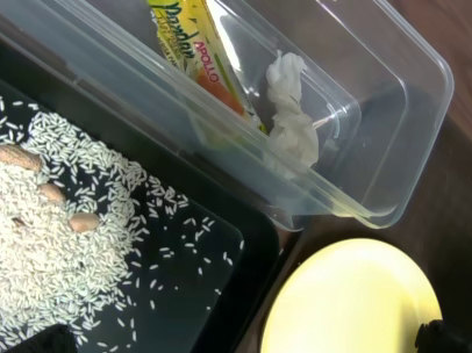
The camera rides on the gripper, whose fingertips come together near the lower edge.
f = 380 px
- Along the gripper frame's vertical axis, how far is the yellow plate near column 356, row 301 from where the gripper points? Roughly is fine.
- down: 15 cm
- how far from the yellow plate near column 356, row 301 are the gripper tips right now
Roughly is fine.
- 27 cm
